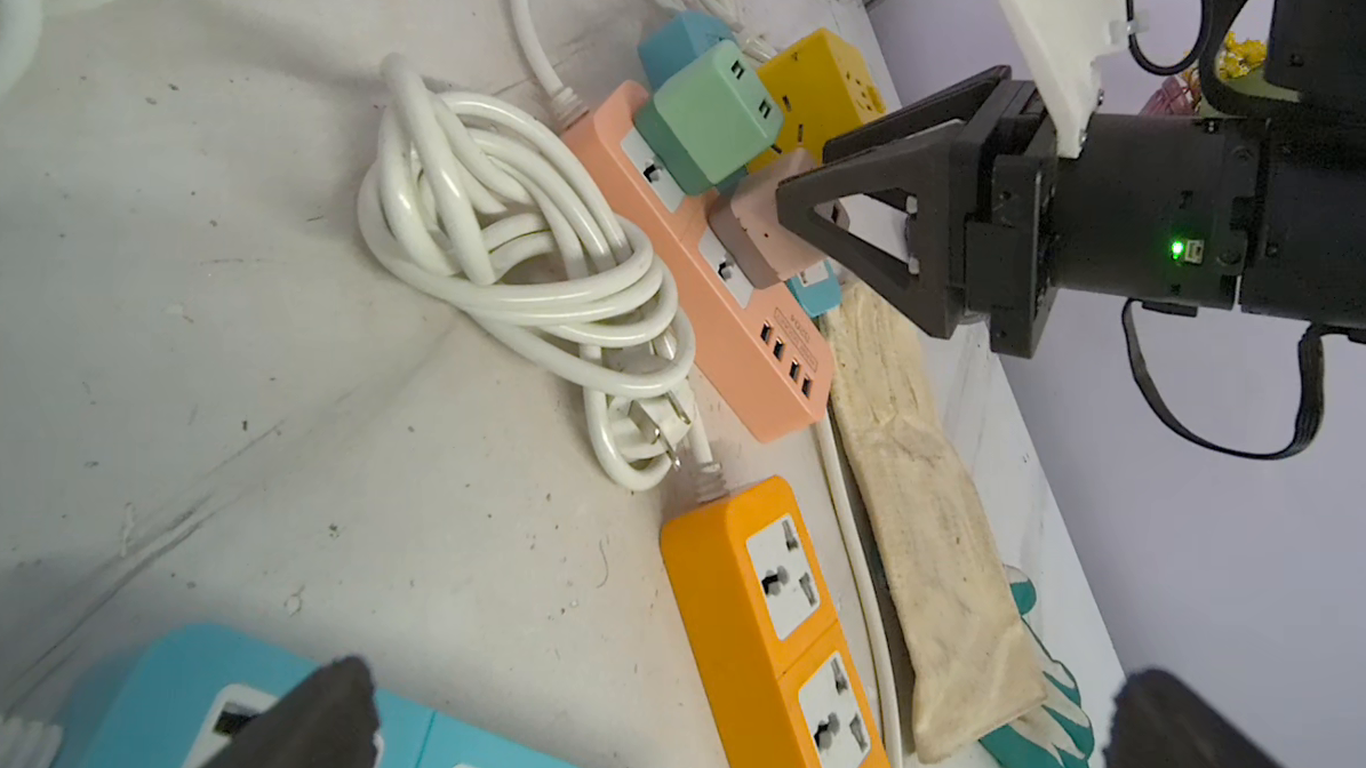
1. How far away does the orange power strip located at (760,346) sit from the point where this was shot?
A: 0.69 meters
B: 0.33 meters
B
2. How wide does the teal plug located at (707,122) measure?
A: 0.01 meters
B: 0.05 meters
C: 0.03 meters
D: 0.11 meters
B
3. Tell me the distance from the camera to the teal plug located at (707,122).
A: 0.53 meters
B: 0.30 meters
B
4. how far the teal plug located at (707,122) from the orange power strip located at (760,346)
A: 0.09 meters
B: 0.15 meters
A
